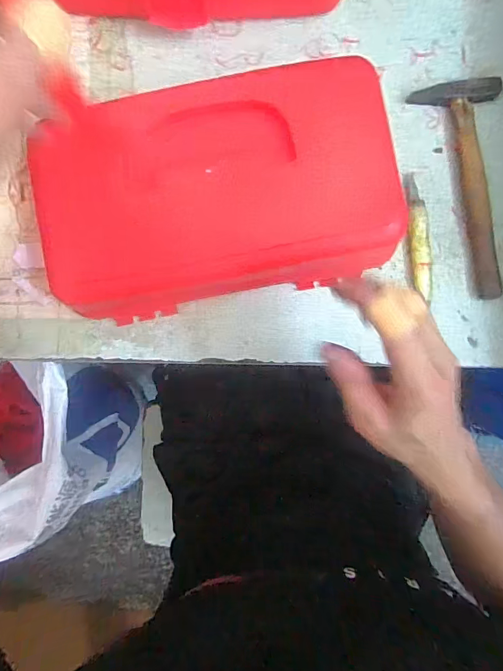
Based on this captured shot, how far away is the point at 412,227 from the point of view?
0.421m

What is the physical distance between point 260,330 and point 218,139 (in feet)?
0.622

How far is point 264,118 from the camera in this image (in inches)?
13.94

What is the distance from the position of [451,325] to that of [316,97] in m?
0.267

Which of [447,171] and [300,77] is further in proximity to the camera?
[447,171]

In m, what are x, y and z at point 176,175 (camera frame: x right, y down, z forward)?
(-0.068, -0.145, 0.361)

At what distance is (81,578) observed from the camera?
3.675 feet

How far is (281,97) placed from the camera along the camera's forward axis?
1.158 feet

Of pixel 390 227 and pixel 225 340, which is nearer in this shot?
pixel 390 227

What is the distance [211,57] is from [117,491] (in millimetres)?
885

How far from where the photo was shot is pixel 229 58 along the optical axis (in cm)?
43.6

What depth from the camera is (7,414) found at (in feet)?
2.884

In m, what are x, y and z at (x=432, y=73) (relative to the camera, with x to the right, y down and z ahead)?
(0.194, -0.283, 0.430)

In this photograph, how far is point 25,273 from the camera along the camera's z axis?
441 millimetres

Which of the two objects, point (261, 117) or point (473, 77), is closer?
point (261, 117)

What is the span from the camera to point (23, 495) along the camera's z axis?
1.794 feet

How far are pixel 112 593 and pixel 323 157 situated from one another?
1248mm

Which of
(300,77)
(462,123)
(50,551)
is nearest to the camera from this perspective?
(300,77)

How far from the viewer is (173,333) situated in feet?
1.442

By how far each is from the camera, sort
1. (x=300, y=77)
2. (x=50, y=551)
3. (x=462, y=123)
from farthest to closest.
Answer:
(x=50, y=551)
(x=462, y=123)
(x=300, y=77)

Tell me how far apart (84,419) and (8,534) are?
11.31 inches

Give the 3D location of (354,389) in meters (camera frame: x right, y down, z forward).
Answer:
(0.066, 0.034, 0.255)

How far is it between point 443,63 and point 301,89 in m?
0.194
